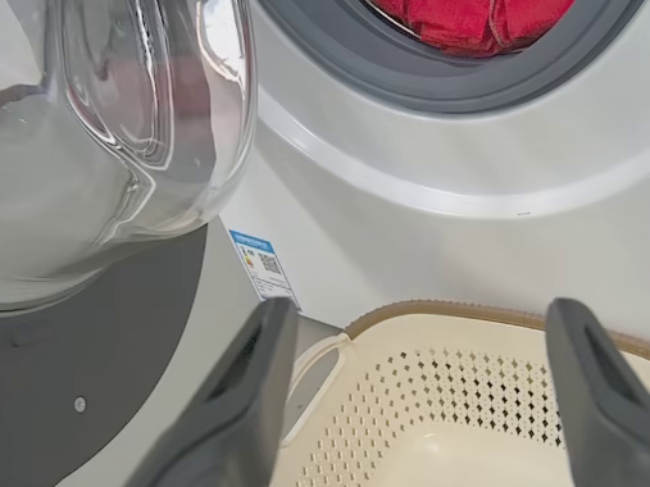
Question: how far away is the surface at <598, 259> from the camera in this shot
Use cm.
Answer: Around 43.4 centimeters.

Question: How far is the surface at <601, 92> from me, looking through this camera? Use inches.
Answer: About 14.8 inches.

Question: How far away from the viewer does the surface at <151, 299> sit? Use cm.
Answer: Approximately 39.3 centimeters.

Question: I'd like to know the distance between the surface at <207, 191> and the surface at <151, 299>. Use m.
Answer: roughly 0.096 meters

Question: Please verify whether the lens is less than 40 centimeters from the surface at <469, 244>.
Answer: no

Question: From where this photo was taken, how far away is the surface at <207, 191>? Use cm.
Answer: Maybe 33.2 centimeters.

